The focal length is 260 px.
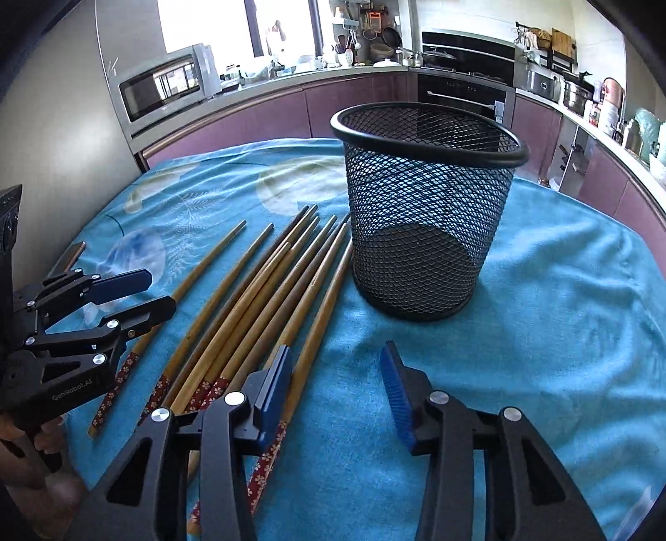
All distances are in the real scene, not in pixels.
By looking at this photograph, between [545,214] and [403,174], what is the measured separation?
0.731 feet

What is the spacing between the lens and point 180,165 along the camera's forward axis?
37.1 cm

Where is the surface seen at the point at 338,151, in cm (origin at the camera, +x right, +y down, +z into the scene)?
(0.5, -17.1, 28.8)

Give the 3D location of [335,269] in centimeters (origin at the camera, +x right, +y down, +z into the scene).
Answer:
(0.1, -1.3, 17.0)

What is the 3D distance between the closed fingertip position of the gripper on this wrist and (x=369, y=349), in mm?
18

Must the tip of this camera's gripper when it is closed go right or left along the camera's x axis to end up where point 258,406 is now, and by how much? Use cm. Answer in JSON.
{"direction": "left", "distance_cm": 2.6}

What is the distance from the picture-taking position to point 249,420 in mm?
70

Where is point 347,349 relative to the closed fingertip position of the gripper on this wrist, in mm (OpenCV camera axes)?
(6, -4, 2)

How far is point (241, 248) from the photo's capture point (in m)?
0.195

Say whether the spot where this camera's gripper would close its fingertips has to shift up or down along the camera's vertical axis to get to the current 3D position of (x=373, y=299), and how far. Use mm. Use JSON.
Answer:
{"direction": "up", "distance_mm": 30}

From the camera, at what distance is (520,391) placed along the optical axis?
9.9cm

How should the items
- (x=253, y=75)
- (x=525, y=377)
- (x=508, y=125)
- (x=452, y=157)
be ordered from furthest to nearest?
(x=508, y=125)
(x=253, y=75)
(x=525, y=377)
(x=452, y=157)

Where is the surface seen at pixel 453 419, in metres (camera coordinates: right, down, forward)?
(0.037, 0.041, 0.065)

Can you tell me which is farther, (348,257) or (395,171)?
(348,257)

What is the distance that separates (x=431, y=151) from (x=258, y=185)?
237 millimetres

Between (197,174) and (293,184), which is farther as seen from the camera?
(197,174)

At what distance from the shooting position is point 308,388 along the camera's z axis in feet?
0.395

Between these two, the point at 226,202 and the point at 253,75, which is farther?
the point at 253,75

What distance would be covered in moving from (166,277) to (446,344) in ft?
0.711

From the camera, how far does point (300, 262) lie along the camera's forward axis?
17.1 centimetres

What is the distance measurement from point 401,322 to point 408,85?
2340mm

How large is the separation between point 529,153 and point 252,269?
176 millimetres

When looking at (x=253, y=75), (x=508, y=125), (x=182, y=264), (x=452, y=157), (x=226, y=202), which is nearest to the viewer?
(x=452, y=157)

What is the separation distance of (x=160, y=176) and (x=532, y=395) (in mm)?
575

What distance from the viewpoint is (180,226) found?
0.230 meters

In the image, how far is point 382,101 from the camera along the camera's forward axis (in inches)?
56.09

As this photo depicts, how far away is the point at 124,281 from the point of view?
0.481ft
